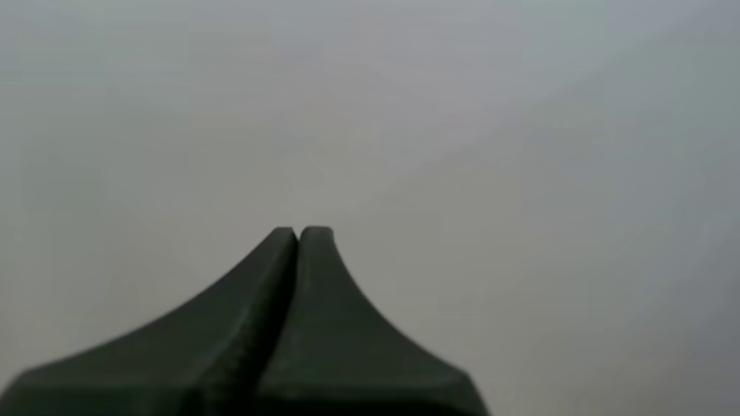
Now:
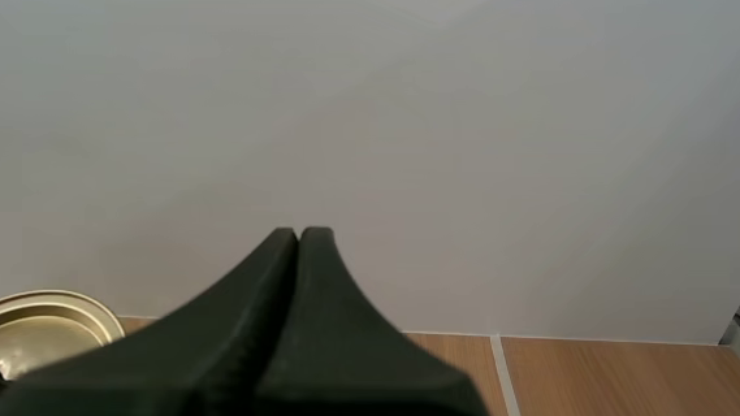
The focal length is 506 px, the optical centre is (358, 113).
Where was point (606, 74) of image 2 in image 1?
[618, 214]
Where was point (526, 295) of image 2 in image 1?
out of view
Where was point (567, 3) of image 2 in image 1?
[573, 138]
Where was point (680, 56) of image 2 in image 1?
[702, 196]
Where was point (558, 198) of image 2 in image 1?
[564, 344]
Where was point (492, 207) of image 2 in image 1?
[488, 351]
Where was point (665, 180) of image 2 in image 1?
[686, 328]
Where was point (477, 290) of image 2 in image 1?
out of view
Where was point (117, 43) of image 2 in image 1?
[64, 165]
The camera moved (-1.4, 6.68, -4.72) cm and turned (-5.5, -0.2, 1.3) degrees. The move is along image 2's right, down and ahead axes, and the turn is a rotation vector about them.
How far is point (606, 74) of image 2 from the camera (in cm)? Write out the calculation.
Match in image 1: (618, 214)
Lens distortion: small
Without the rotation = (618, 214) rotated by (5.5, 0.2, -1.3) degrees = (618, 159)
Disparity in y = 159 - 74 = 85 px
Pixels from centre = 159 - 113 = 46 px
Depth = (focal length * move down - pixels from centre * move ahead) / disparity = (506 * 6.68 - 46 * (-4.72)) / 85 = (3380.08 - (-217.12)) / 85 = 3597.2 / 85 = 42.3 cm
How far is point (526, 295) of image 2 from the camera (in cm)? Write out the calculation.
Match in image 1: out of view, so can't triangulate
Depth by eye: about 54.4 cm
